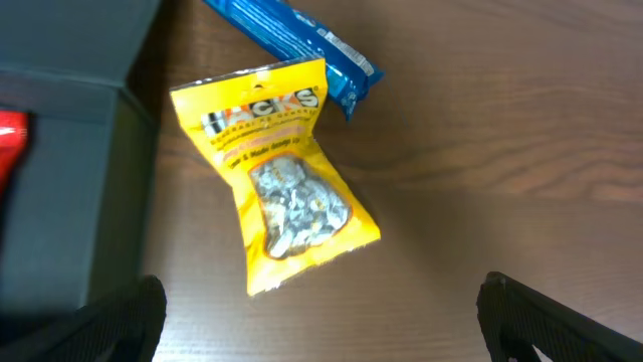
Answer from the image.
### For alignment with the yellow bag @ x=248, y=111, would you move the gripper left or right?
Left

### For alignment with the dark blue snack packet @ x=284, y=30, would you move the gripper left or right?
Left

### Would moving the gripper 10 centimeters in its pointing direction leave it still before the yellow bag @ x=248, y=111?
Yes

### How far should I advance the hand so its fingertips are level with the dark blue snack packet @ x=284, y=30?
Around 8.0 inches

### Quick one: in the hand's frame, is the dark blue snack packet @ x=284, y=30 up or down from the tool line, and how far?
Up 2.8 inches

